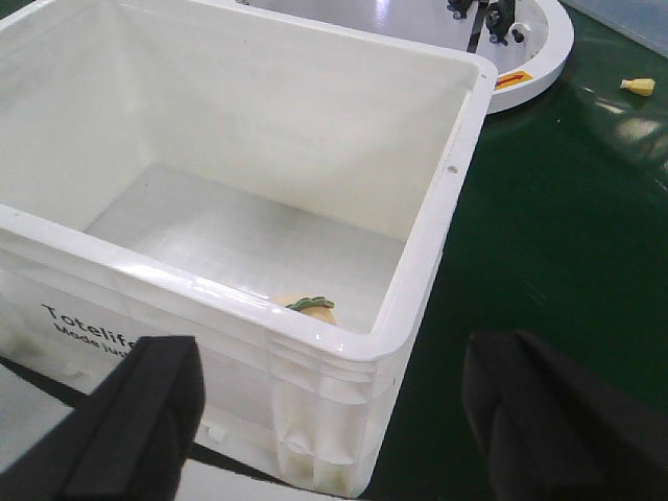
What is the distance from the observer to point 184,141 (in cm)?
54.6

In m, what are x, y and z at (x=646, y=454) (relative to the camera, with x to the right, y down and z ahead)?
(0.041, 0.029, 0.068)

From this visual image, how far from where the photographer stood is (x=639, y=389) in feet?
1.39

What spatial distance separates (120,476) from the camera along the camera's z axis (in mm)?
72

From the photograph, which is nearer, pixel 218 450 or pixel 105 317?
pixel 105 317

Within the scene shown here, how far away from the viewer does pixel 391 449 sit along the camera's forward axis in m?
0.38

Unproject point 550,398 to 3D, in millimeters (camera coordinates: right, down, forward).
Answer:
(38, 29, 91)

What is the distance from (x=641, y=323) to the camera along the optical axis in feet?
1.53

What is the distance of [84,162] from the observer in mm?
501

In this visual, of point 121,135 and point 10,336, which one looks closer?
point 10,336

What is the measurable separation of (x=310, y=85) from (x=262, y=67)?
46 millimetres

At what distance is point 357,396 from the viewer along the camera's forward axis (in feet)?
0.81

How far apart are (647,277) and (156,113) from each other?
0.51m

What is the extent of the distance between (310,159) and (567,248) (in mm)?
272

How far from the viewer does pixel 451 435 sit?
391 mm

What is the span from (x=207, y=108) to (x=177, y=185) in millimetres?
98

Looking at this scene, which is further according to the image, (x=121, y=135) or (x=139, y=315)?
(x=121, y=135)
